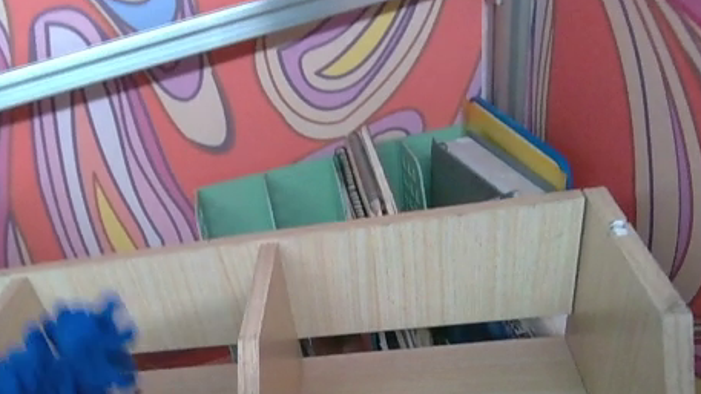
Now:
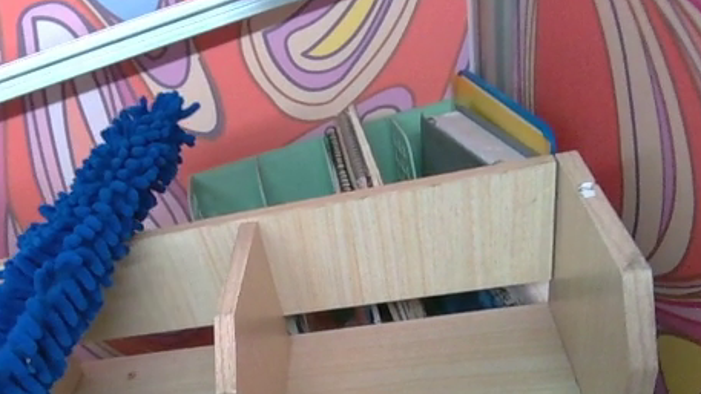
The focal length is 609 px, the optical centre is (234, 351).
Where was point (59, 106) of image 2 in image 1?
[67, 113]
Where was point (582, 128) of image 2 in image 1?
[597, 161]
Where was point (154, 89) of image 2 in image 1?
[165, 101]
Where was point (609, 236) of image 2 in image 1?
[645, 277]
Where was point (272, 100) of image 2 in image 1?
[283, 117]
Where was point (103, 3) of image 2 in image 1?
[118, 12]
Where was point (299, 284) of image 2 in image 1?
[316, 307]
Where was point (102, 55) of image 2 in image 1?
[113, 65]
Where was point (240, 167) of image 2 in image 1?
[247, 183]
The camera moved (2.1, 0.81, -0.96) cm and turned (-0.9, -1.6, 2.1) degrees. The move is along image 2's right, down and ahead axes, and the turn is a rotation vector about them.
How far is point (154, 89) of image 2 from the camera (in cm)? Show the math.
In image 1: (165, 101)
Lens distortion: small
Corrected for the turn = (165, 101) rotated by (0.9, 1.6, -2.1) degrees = (172, 93)
Shift in x = 172 - 154 = 18 px
Pixels from centre = 172 - 234 = -62 px
Depth = (focal length × move right - pixels from centre × move ahead) / shift = (609 × 2.1 - (-62) × (-0.96)) / 18 = (1278.9 - 59.52) / 18 = 1219.38 / 18 = 67.7 cm
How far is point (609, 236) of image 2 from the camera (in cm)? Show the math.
In image 1: (645, 277)
Lens distortion: small
Corrected for the turn = (645, 277) rotated by (0.9, 1.6, -2.1) degrees = (668, 250)
Shift in x = 668 - 609 = 59 px
Pixels from centre = 668 - 234 = 434 px
Depth = (focal length × move right - pixels from centre × move ahead) / shift = (609 × 2.1 - 434 × (-0.96)) / 59 = (1278.9 - (-416.64)) / 59 = 1695.54 / 59 = 28.7 cm
